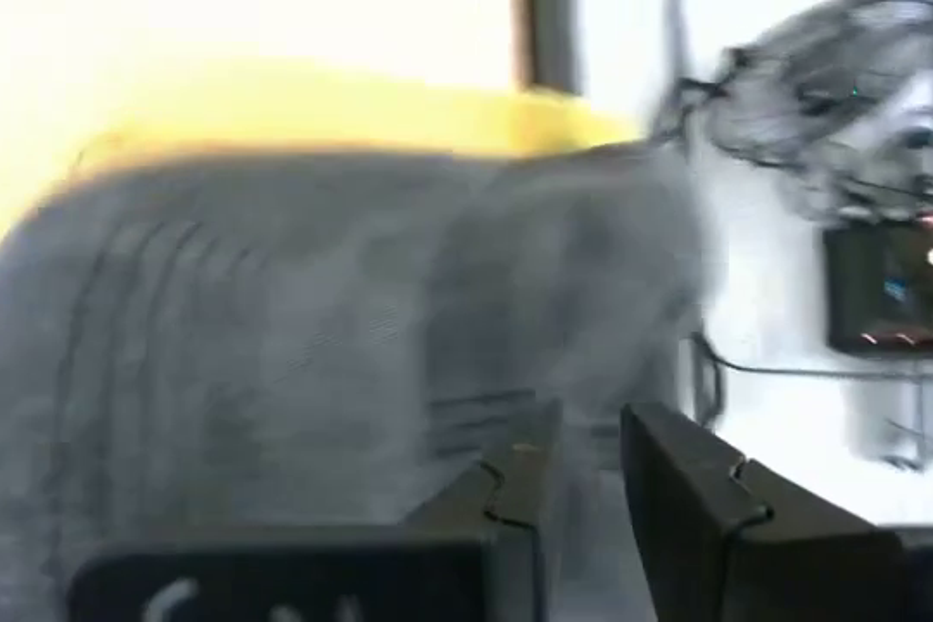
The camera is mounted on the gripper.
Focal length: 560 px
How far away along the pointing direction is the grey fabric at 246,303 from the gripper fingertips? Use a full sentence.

The forward distance from the fingertips along the gripper's pointing direction to the grey fabric at 246,303 is 32 mm.

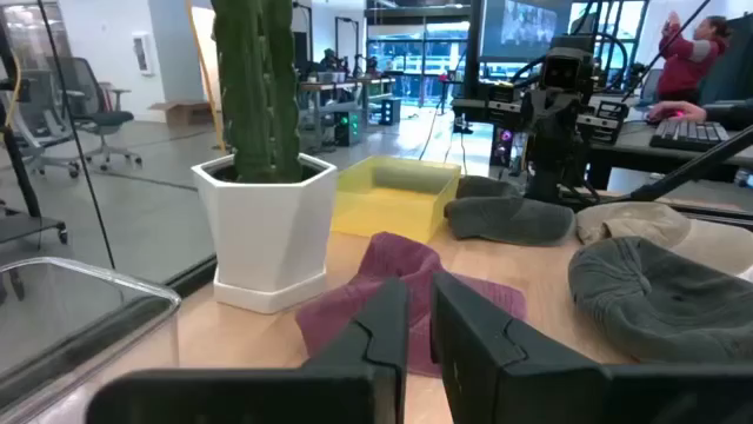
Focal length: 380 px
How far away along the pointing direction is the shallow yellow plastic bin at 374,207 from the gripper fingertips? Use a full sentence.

The forward distance from the fingertips along the gripper's pointing direction to the shallow yellow plastic bin at 374,207 is 423 mm.

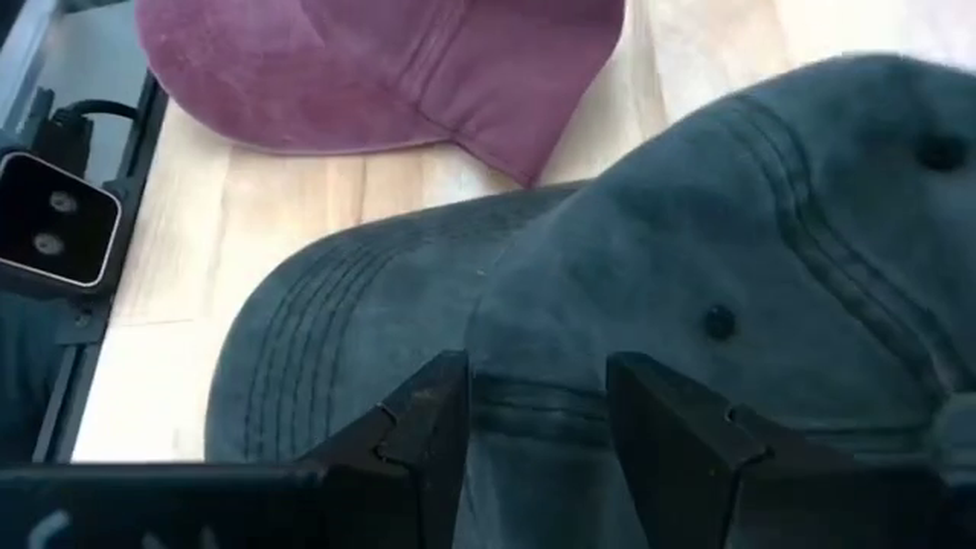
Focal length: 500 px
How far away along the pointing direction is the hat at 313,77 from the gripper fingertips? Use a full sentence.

The forward distance from the fingertips along the gripper's pointing direction to the hat at 313,77 is 101 mm.

